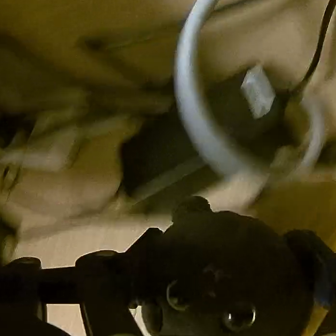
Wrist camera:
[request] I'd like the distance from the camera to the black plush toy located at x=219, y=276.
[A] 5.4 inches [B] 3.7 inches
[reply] [B] 3.7 inches
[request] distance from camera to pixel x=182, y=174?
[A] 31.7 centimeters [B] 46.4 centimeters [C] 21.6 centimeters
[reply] [C] 21.6 centimeters
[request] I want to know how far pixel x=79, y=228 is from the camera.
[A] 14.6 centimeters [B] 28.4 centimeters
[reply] [B] 28.4 centimeters
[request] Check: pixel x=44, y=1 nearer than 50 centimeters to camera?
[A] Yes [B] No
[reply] [A] Yes
